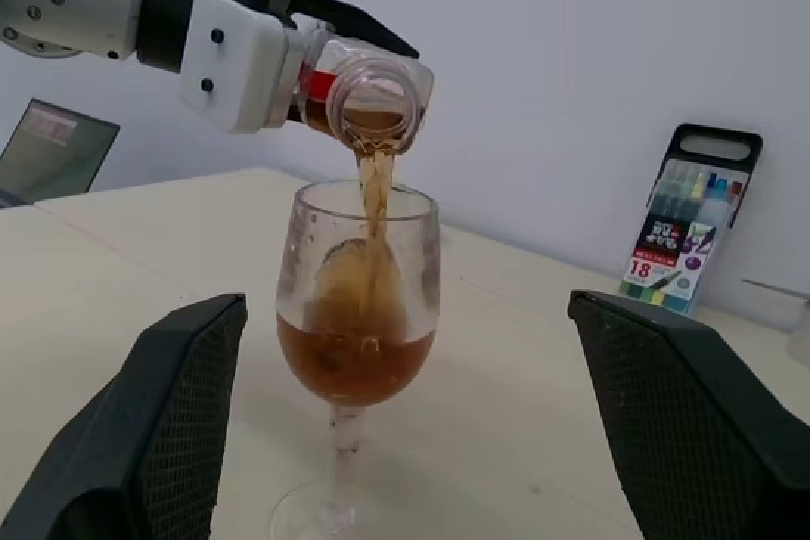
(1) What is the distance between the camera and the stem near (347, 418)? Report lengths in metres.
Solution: About 0.261 metres from the camera.
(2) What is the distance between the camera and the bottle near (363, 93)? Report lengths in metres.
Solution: About 0.238 metres from the camera.
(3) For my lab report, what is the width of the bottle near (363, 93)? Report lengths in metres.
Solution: Roughly 0.054 metres.
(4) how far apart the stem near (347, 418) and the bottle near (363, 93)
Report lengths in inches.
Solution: About 5.5 inches.
